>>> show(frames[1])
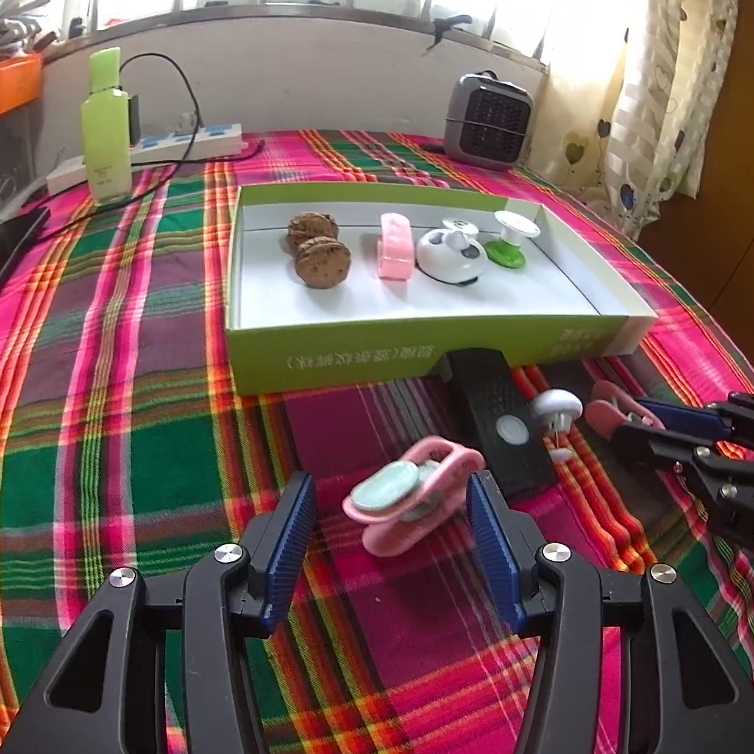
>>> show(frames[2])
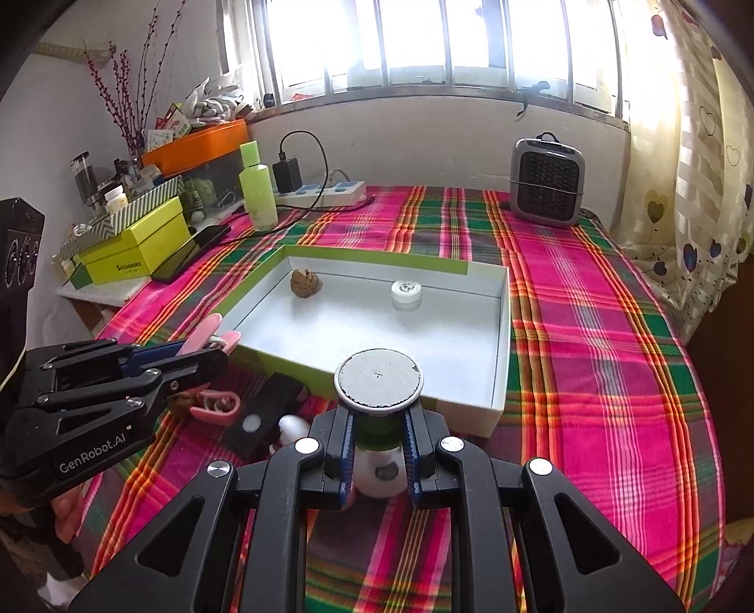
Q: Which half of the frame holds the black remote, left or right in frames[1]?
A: right
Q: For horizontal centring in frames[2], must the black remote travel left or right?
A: right
